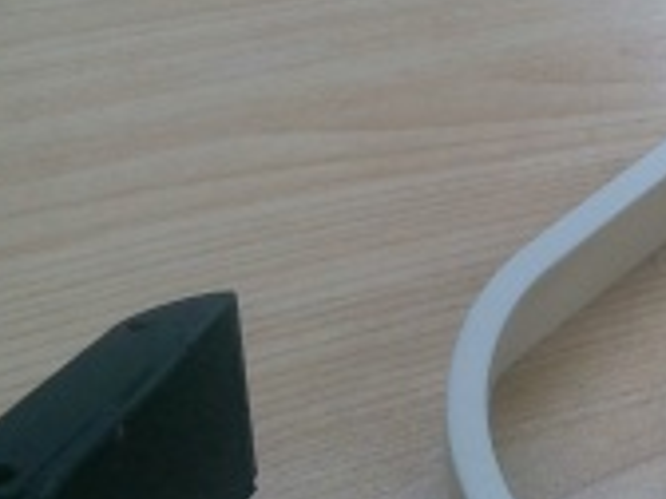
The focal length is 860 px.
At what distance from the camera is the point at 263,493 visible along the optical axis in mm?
158

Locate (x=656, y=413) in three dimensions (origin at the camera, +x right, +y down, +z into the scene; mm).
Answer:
(60, 31, 151)

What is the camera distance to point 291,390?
0.557 ft

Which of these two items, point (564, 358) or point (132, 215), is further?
point (132, 215)

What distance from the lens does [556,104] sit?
0.673 feet

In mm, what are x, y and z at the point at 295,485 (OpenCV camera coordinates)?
(-6, 42, 157)

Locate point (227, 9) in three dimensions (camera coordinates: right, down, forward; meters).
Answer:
(-0.026, -0.064, 0.246)

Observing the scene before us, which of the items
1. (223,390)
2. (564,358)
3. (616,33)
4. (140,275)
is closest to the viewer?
(223,390)

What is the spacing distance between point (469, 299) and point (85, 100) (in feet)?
0.369

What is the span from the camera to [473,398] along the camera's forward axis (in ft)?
0.408

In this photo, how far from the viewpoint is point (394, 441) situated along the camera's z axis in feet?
0.521

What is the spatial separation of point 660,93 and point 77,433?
6.75 inches

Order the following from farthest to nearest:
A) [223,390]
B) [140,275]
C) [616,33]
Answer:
[616,33]
[140,275]
[223,390]

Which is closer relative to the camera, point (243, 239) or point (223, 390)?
point (223, 390)

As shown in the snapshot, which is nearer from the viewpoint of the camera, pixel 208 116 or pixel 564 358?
pixel 564 358

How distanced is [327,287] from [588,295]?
0.177 ft

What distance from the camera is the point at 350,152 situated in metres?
0.206

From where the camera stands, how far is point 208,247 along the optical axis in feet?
0.640

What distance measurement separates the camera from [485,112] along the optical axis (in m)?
0.207

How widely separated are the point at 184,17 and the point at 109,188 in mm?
61

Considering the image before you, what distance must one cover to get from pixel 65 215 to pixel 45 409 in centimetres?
13.6

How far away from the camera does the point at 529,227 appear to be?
0.604 ft

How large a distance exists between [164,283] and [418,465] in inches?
2.70
